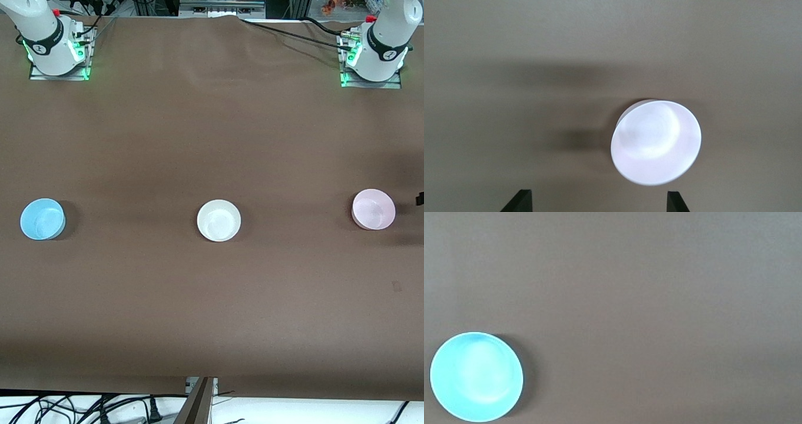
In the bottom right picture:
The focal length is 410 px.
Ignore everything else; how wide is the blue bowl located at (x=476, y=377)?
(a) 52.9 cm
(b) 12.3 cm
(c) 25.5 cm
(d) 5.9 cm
b
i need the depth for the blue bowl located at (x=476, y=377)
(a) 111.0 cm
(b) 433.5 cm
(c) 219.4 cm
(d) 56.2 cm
d
